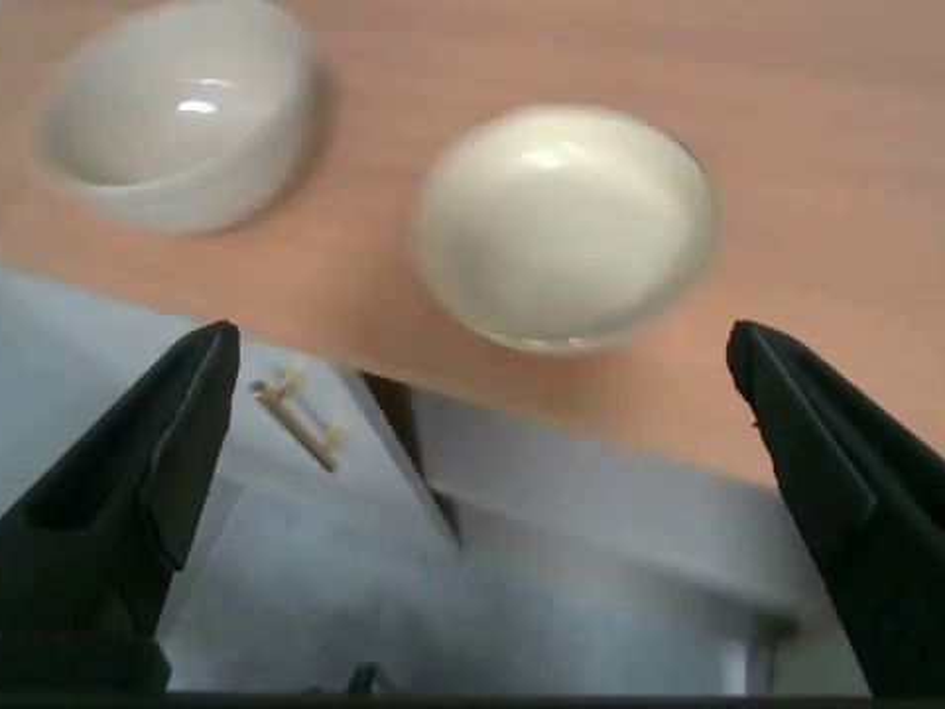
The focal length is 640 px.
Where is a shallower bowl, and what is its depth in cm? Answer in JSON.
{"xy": [564, 223], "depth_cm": 32.3}
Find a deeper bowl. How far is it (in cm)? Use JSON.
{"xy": [178, 113], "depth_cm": 38.5}
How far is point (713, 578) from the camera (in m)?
0.582
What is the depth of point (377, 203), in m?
0.355
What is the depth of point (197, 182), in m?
0.296
